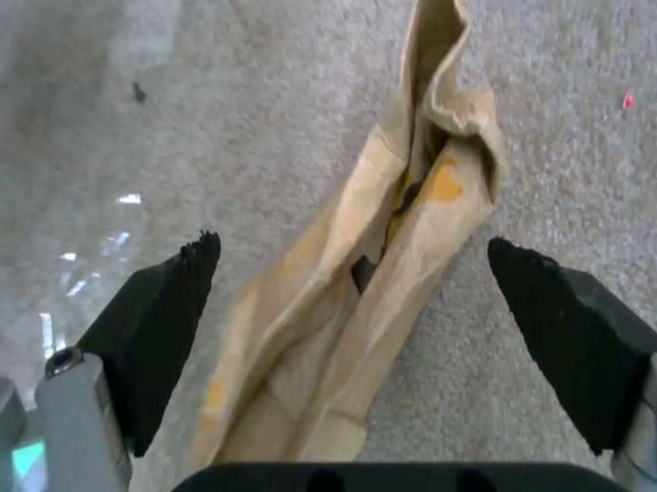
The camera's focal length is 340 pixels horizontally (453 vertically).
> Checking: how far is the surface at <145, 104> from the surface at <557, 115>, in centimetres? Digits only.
25.9
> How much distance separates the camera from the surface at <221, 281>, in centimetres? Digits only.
20.0
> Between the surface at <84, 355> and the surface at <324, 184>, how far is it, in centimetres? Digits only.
14.6
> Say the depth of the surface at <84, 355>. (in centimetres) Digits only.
6.9
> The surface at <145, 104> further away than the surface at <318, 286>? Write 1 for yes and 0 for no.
1
